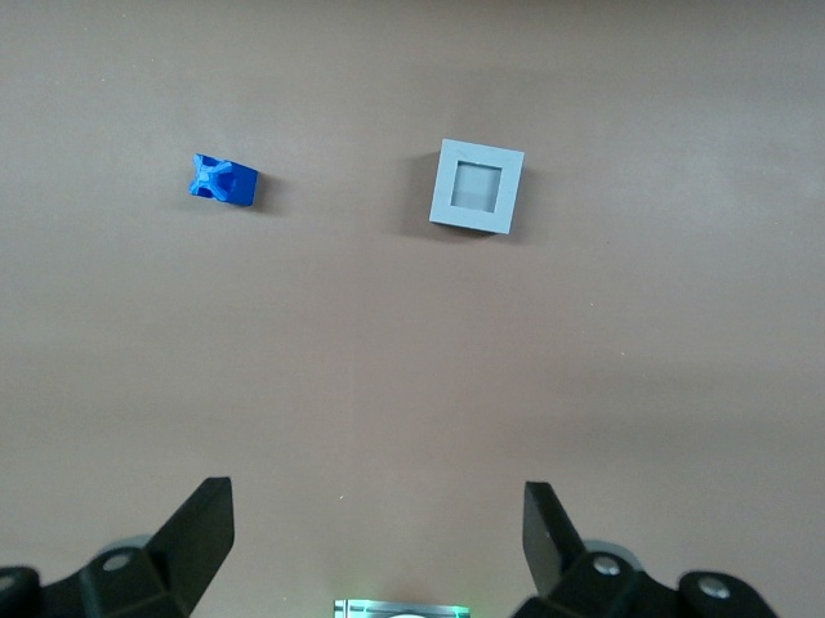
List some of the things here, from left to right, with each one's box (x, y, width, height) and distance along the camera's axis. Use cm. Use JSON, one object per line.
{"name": "blue plastic block", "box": [189, 153, 69, 53], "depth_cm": 55.2}
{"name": "light blue square box", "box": [429, 139, 96, 95], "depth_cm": 55.2}

